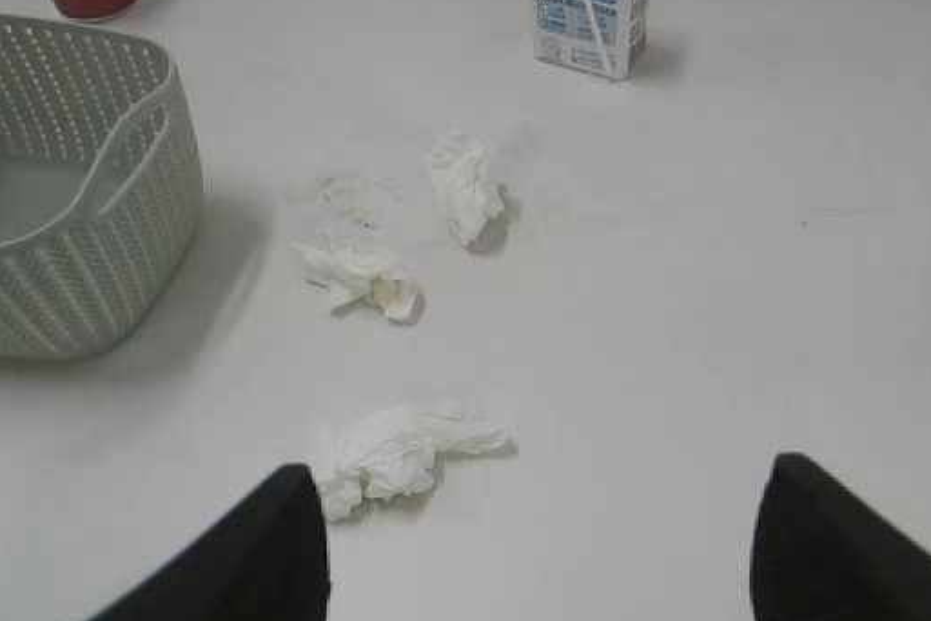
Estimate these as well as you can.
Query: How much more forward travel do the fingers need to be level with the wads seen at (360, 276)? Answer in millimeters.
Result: 311
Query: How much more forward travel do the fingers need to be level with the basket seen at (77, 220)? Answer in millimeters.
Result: 243
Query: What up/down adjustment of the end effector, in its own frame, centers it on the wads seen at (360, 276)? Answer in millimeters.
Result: 74 down
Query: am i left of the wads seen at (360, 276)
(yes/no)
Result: no
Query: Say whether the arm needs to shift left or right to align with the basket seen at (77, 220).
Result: left
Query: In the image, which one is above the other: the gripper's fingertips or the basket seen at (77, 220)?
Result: the basket seen at (77, 220)
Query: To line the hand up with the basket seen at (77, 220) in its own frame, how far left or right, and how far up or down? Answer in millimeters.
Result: 177 left, 26 down
